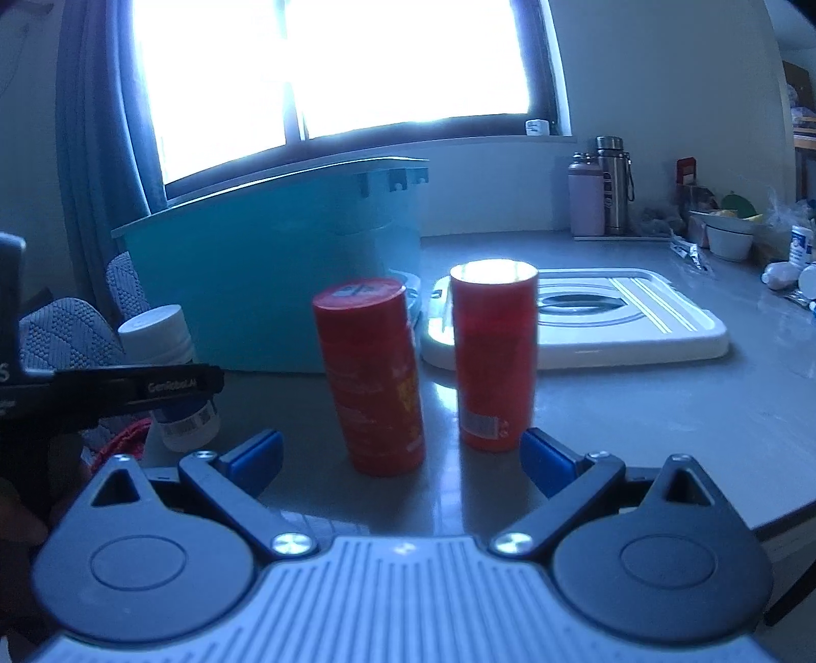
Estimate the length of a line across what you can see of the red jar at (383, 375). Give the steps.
Physical span ≈ 4.7 cm
Opposite edges: (330, 387), (416, 369)
Apparent span = √((416 − 330)² + (387 − 369)²) = 88 px
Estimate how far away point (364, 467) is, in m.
0.218
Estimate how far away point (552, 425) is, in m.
0.234
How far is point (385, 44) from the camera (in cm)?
85.8
